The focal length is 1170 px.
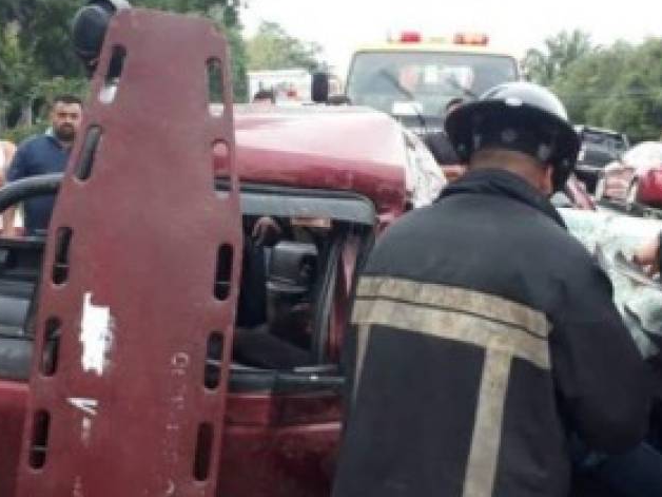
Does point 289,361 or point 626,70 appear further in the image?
point 626,70

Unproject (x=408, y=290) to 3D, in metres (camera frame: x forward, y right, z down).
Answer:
(2.34, 0.15, 0.08)

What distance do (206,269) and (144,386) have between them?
0.92 ft

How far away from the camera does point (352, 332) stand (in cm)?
246

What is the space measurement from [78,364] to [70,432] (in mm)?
144

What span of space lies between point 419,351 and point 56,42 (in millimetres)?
28307

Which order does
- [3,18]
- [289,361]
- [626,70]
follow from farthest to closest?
[626,70] → [3,18] → [289,361]

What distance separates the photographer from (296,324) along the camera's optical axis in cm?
313

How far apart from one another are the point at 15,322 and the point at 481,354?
1.49m

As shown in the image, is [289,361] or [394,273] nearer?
[394,273]

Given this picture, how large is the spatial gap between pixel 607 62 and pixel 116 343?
170 ft

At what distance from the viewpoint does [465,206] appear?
240 centimetres

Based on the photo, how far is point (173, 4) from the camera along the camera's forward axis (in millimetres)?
17404

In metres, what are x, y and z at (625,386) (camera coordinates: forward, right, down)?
(2.31, 0.58, 0.27)

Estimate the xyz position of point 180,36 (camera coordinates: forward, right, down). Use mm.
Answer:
(2643, -336, -474)

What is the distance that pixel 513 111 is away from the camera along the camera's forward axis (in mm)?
2469

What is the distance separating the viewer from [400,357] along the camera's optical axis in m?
2.33

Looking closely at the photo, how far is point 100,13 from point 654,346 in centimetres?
171

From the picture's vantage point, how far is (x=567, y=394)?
90.0 inches

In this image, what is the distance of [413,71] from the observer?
9.57m

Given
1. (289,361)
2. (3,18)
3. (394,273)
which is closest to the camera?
(394,273)

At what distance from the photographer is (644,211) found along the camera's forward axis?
6257mm

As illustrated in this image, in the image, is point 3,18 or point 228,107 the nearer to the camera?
point 228,107
